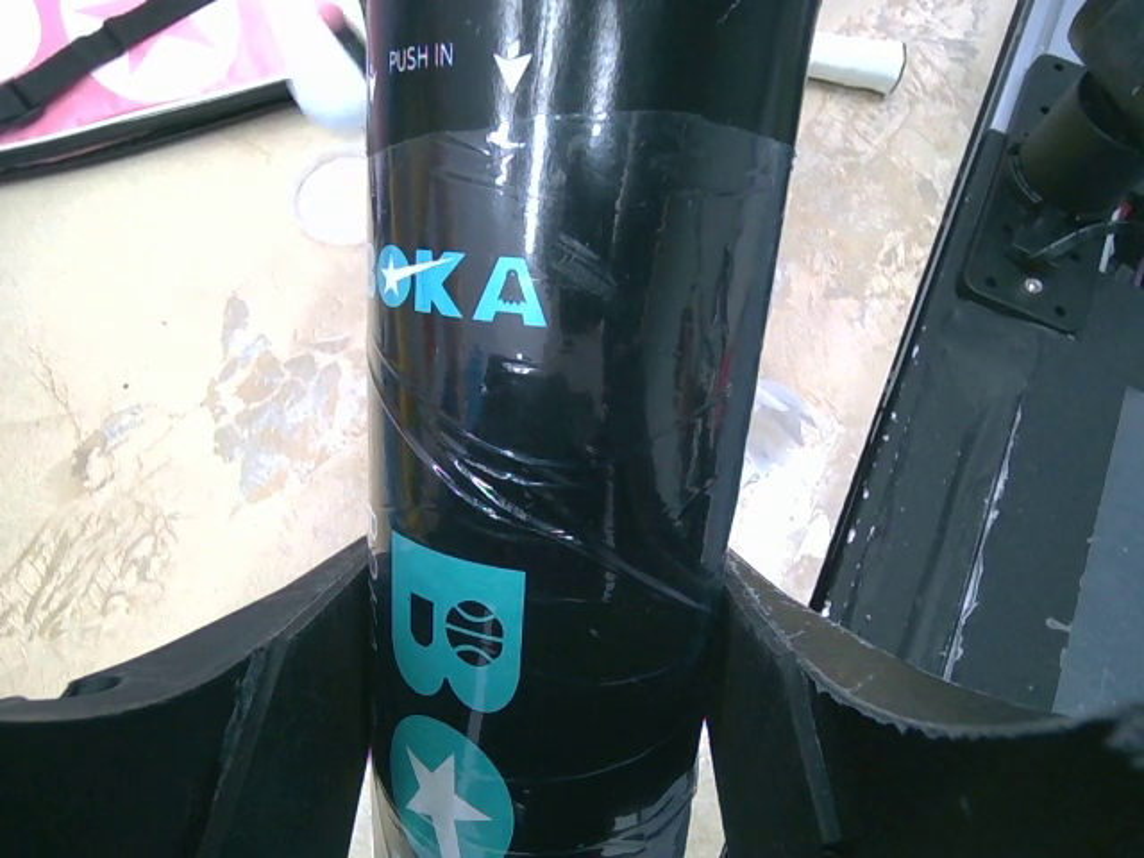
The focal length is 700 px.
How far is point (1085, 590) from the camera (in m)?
0.34
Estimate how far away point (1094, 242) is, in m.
0.40
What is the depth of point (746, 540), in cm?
34.3
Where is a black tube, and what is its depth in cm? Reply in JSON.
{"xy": [581, 161], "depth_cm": 7.8}
